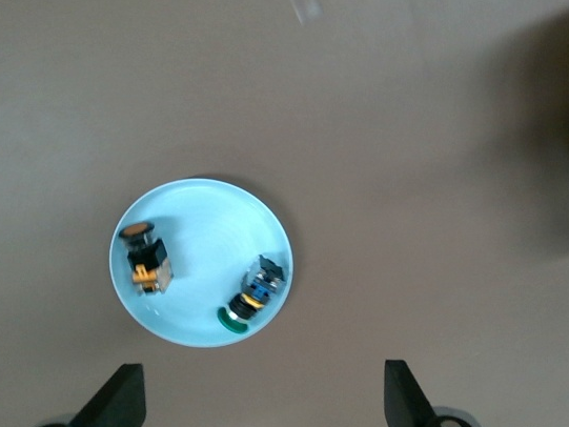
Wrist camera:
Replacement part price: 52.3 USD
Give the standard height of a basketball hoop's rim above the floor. 10 feet (about 3.05 m)
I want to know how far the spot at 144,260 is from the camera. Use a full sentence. The depth of the spot at 144,260 is 39.5 cm.
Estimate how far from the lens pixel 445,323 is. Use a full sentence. Relative to the camera, pixel 445,323 sits at a depth of 46.9 cm.
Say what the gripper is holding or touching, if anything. The gripper isn't holding or touching anything.
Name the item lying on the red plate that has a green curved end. The plate is light blue, not red; the item looks like a small switch or electrical part.
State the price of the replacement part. The replacement part costs 52.3 USD.
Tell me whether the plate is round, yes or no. Yes, it's round.
